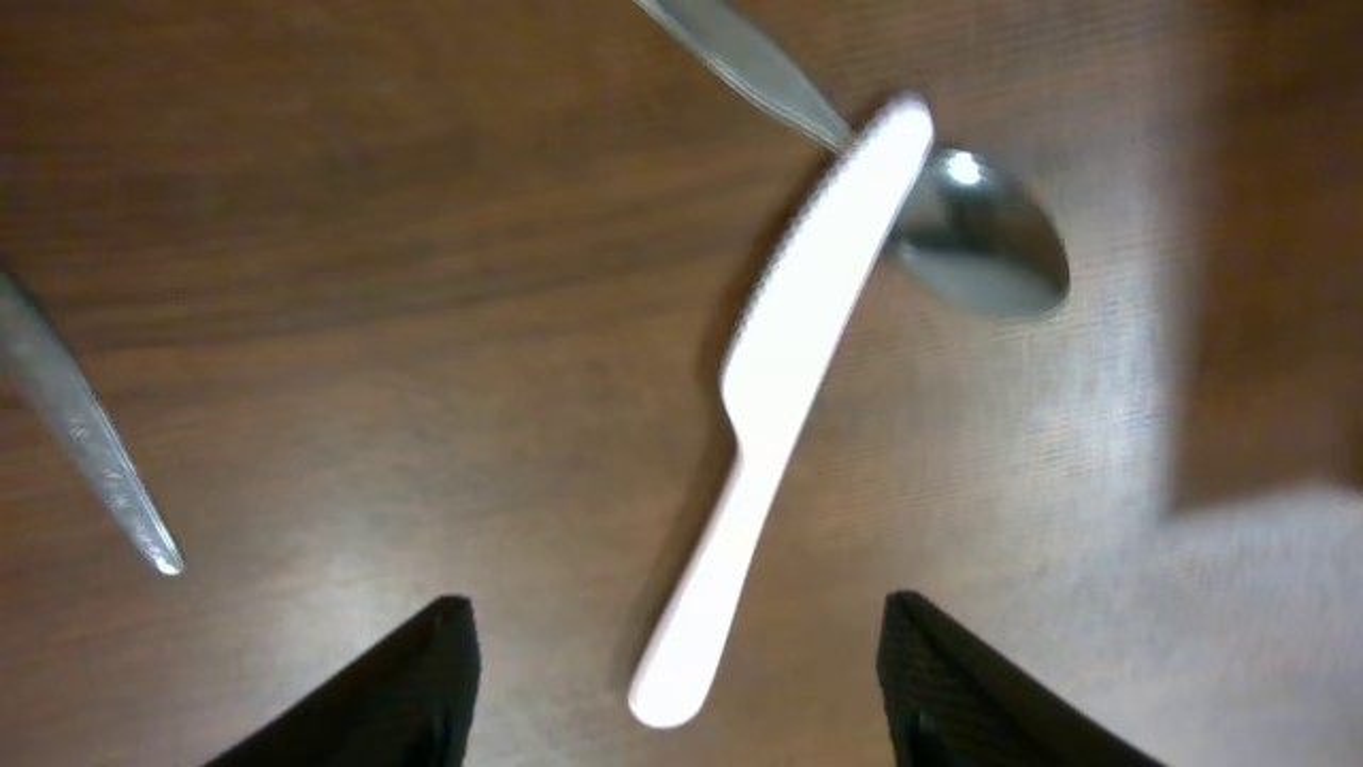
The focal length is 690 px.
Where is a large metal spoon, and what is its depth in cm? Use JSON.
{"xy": [976, 243], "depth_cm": 15.0}
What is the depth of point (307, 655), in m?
0.183
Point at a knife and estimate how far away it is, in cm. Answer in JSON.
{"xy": [782, 348], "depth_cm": 15.8}
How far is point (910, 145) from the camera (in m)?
0.141
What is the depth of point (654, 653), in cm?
19.5
